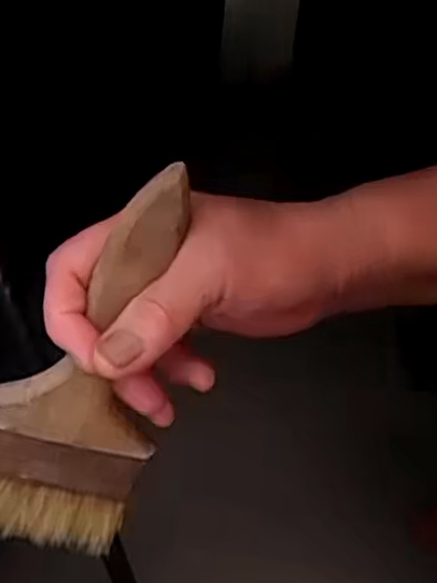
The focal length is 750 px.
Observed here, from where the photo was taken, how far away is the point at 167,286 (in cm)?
28.8

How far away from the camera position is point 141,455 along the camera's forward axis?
350 millimetres

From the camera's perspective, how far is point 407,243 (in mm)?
324

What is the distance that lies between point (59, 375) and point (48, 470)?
53 mm

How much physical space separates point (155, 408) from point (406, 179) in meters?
0.152

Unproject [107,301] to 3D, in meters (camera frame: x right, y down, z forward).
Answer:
(-0.045, 0.004, 0.299)

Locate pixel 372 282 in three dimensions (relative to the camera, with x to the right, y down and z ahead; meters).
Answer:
(0.066, -0.004, 0.329)

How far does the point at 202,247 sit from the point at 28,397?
4.01 inches

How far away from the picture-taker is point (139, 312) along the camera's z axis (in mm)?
287

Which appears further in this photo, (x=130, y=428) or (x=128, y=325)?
(x=130, y=428)

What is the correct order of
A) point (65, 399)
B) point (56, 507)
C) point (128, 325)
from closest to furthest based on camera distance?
1. point (128, 325)
2. point (65, 399)
3. point (56, 507)

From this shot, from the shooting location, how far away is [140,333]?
0.286m

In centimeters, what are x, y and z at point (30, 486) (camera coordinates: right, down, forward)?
(-8.6, 8.9, 34.9)

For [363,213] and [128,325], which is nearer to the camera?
[128,325]

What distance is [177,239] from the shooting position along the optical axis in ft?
0.950

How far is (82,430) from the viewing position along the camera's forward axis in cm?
33.4

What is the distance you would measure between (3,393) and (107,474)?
0.066 metres

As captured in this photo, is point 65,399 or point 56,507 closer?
point 65,399

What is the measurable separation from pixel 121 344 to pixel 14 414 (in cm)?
7.3

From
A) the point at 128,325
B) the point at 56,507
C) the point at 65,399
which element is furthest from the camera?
the point at 56,507

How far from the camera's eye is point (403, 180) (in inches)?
13.40

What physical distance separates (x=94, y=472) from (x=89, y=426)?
0.029 metres

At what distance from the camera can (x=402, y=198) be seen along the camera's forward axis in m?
0.331
